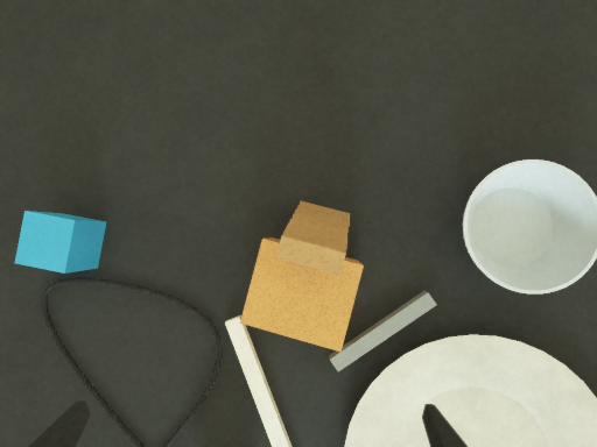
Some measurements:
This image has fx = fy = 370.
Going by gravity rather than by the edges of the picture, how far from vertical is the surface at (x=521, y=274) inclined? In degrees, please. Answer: 29
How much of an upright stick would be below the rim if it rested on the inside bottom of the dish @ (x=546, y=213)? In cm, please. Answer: 3.2
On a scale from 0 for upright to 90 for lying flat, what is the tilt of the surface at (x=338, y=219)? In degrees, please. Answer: 22
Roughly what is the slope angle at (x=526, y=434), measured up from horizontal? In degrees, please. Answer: 0
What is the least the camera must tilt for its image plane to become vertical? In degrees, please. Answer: 86
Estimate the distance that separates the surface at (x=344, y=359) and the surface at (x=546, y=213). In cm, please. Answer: 20.7
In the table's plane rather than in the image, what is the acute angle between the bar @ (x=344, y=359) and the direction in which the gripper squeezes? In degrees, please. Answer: 36
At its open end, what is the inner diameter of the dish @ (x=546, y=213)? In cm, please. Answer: 9.6
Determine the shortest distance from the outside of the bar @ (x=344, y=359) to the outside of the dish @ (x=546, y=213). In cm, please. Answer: 4.4
